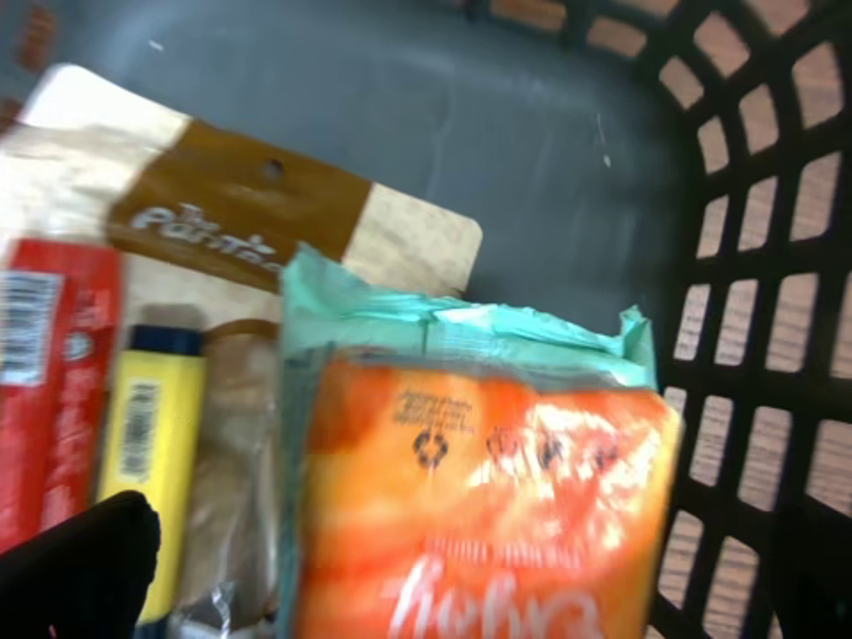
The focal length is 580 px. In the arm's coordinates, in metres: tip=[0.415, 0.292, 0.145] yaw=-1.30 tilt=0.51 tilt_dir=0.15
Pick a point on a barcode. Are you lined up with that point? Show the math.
Barcode: pixel (31, 290)
Spot straight below the gripper: (450, 525)
Offset right in the image ≈ -0.118 m
Offset up in the image ≈ 0.046 m
Image right, in the arm's axes = (cos(yaw), sin(yaw)) = (cos(-1.30), sin(-1.30)) = (0.267, -0.964)
Image up, in the arm's axes = (-sin(yaw), cos(yaw)) = (0.964, 0.267)
Move = offset right * image right + offset up * image up = -0.118 * (0.267, -0.964) + 0.046 * (0.964, 0.267) = (0.013, 0.126) m
New position = tip + move = (0.415, 0.292) + (0.013, 0.126) = (0.428, 0.418) m
Length of the move = sqrt(0.013^2 + 0.126^2) = 0.127 m
Lined up (within 0.02 m)? 0.127 >= 0.02, so no
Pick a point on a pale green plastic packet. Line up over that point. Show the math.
Pale green plastic packet: pixel (341, 311)
Spot straight below the gripper: (450, 525)
Offset right in the image ≈ -0.021 m
Offset up in the image ≈ 0.037 m
Image right, in the arm's axes = (cos(yaw), sin(yaw)) = (cos(-1.30), sin(-1.30)) = (0.267, -0.964)
Image up, in the arm's axes = (-sin(yaw), cos(yaw)) = (0.964, 0.267)
Move = offset right * image right + offset up * image up = -0.021 * (0.267, -0.964) + 0.037 * (0.964, 0.267) = (0.030, 0.030) m
New position = tip + move = (0.415, 0.292) + (0.030, 0.030) = (0.445, 0.322) m
Length of the move = sqrt(0.030^2 + 0.030^2) = 0.042 m
Lined up already (within 0.02 m)? 0.042 >= 0.02, so no
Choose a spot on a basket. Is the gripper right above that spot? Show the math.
Basket: pixel (725, 169)
Spot straight below the gripper: (450, 525)
Offset right in the image ≈ 0.098 m
Offset up in the image ≈ 0.092 m
Image right, in the arm's axes = (cos(yaw), sin(yaw)) = (cos(-1.30), sin(-1.30)) = (0.267, -0.964)
Image up, in the arm's axes = (-sin(yaw), cos(yaw)) = (0.964, 0.267)
Move = offset right * image right + offset up * image up = 0.098 * (0.267, -0.964) + 0.092 * (0.964, 0.267) = (0.115, -0.070) m
New position = tip + move = (0.415, 0.292) + (0.115, -0.070) = (0.530, 0.222) m
Length of the move = sqrt(0.115^2 + (-0.070)^2) = 0.135 m
Lined up (within 0.02 m)? 0.135 >= 0.02, so no
